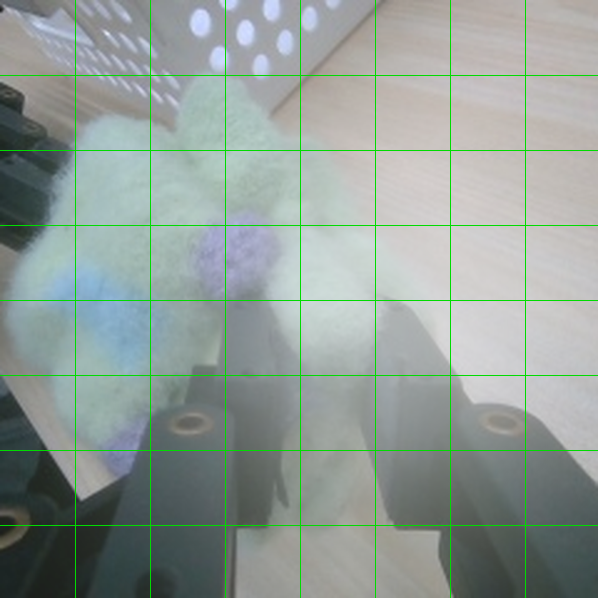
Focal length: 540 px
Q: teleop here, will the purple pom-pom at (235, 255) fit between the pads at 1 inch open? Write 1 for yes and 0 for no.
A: 1
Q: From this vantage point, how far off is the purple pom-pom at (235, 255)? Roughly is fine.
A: Around 4 inches
